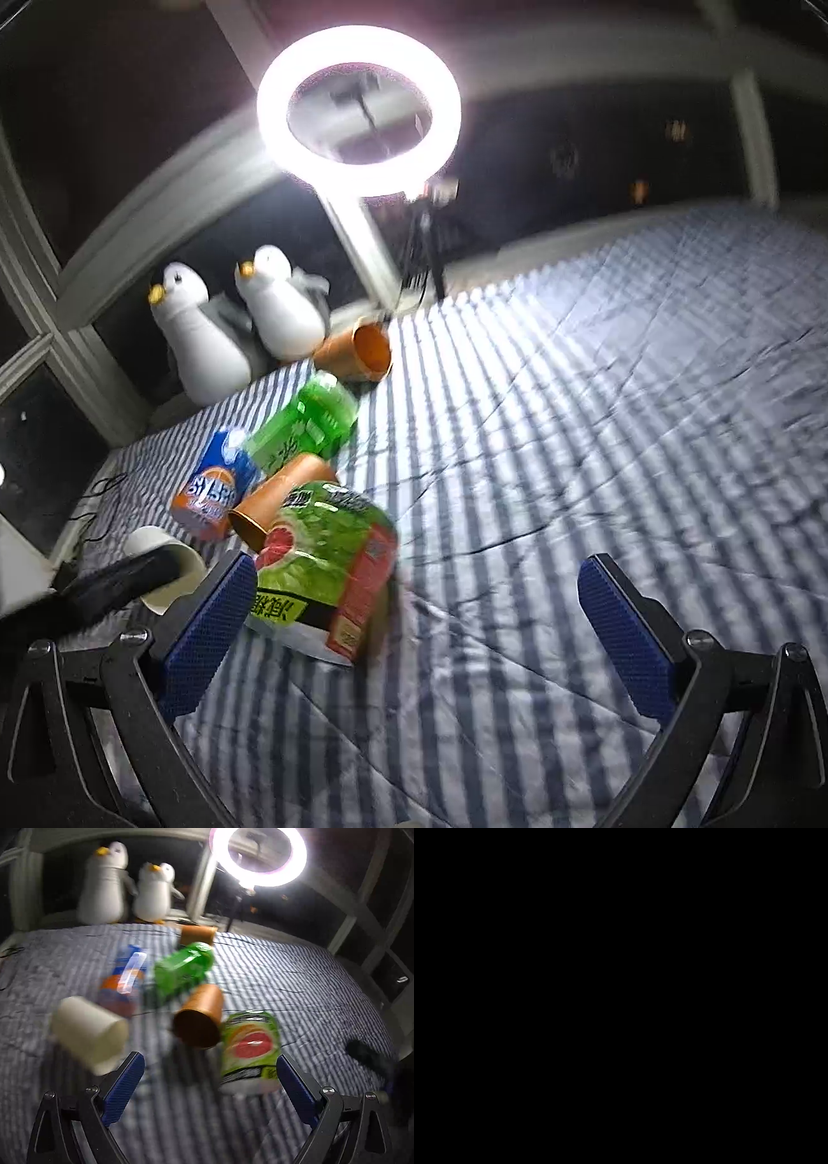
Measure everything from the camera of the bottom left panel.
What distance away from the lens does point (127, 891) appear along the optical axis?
433mm

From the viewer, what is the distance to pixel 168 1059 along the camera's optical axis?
0.23 m

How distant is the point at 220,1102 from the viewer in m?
0.20

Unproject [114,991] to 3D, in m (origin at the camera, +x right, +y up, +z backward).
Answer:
(-0.127, 0.008, -0.214)

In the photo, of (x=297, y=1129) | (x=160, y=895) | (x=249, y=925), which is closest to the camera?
(x=297, y=1129)

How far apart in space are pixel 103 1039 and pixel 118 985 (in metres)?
0.09

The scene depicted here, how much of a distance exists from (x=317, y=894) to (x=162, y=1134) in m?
1.03

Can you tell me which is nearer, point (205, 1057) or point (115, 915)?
point (205, 1057)

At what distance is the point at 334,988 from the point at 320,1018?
0.798 feet

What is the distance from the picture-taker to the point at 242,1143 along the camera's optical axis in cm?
16.2

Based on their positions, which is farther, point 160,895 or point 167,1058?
point 160,895

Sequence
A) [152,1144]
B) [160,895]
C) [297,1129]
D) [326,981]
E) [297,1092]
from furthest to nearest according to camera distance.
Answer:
[326,981]
[160,895]
[297,1129]
[152,1144]
[297,1092]

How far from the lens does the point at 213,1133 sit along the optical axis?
0.548ft

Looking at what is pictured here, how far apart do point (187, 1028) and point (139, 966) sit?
0.13 metres

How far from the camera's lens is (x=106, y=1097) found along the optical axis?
61 millimetres

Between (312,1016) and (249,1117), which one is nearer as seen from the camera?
(249,1117)

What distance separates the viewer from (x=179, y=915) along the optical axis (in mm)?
601

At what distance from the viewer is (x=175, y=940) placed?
17.80 inches

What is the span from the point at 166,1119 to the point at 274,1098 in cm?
16.3

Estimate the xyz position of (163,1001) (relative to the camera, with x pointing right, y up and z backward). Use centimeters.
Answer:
(-7.7, -1.0, -30.0)

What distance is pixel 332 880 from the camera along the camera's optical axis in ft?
1.65

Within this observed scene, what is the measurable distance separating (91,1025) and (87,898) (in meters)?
0.46

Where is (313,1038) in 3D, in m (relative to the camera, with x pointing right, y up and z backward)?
(0.243, -0.095, -0.331)
